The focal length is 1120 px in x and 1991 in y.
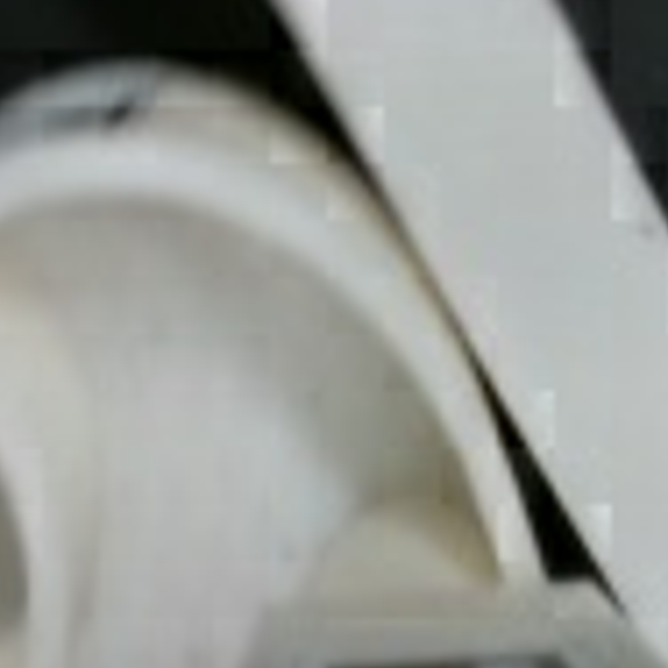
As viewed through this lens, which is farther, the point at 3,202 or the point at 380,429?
the point at 380,429

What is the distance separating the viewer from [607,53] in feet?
0.494

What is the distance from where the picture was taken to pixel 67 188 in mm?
119

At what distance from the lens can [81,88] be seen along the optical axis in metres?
0.137

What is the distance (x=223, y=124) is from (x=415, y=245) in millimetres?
24

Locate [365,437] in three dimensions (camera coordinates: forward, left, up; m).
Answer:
(0.143, -0.004, -0.007)

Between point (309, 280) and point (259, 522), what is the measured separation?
1.9 cm

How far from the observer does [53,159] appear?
119 mm

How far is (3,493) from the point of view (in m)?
0.142

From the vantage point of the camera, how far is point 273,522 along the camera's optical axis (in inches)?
5.67

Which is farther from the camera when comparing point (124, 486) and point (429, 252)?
point (124, 486)

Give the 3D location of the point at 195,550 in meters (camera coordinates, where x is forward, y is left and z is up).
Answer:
(0.144, 0.018, -0.016)

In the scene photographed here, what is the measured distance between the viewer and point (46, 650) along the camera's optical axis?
0.432 ft

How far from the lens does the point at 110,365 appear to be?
0.140 meters

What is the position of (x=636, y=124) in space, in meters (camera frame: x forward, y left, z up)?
(0.152, -0.041, 0.016)

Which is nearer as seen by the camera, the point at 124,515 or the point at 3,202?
the point at 3,202

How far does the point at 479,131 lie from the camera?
0.120m

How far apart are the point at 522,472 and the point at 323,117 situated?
1.45 inches

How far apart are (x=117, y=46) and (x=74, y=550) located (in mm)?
37
